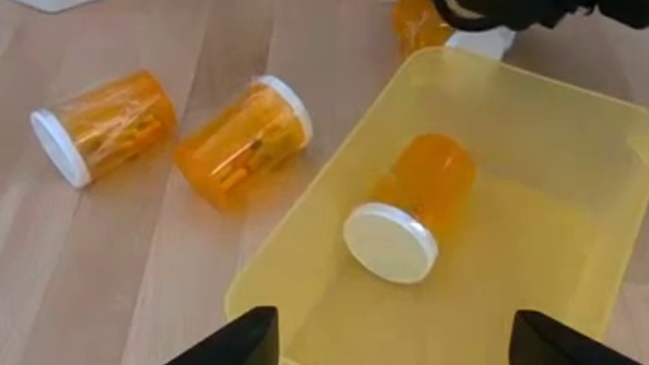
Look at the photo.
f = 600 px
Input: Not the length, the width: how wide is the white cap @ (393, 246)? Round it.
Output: 4 cm
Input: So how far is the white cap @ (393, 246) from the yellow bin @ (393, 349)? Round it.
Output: 5 cm
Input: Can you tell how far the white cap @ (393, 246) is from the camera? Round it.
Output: 28 cm
